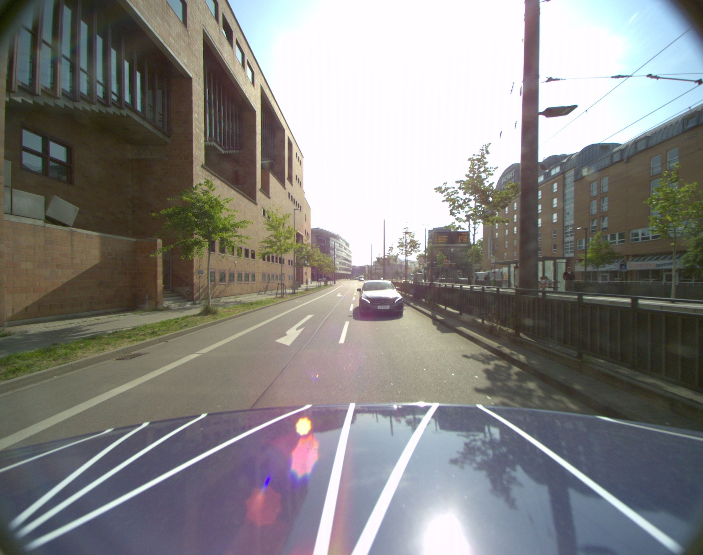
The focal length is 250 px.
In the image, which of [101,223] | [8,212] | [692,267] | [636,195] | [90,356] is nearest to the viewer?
[90,356]

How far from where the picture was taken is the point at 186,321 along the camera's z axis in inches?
373

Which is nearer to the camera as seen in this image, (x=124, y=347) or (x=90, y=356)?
(x=90, y=356)

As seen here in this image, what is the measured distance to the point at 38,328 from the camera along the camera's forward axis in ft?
26.0

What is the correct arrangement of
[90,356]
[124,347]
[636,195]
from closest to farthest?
[90,356]
[124,347]
[636,195]

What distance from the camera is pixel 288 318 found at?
1091 cm

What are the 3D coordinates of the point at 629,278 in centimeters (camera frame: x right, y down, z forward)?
(3688, -29, 3287)

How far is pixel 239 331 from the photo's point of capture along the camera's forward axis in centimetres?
840

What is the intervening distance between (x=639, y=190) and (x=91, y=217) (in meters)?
53.0

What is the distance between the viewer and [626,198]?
3262 cm

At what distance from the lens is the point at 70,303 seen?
29.5ft

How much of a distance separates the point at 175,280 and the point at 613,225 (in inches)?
2013

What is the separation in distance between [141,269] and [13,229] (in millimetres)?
4146

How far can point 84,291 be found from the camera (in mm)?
9428

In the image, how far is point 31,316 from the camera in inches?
311

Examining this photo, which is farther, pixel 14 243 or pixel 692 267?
pixel 692 267

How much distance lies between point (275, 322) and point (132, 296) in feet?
23.8

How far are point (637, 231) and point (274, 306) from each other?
4630 centimetres

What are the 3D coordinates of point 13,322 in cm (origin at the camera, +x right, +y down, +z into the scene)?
(-1032, 128, 751)

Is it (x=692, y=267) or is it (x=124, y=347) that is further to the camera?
(x=692, y=267)

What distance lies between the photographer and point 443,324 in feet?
25.9

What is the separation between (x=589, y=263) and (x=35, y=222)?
46.2m

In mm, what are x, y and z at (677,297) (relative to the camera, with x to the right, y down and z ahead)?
(15830, 822, 12023)
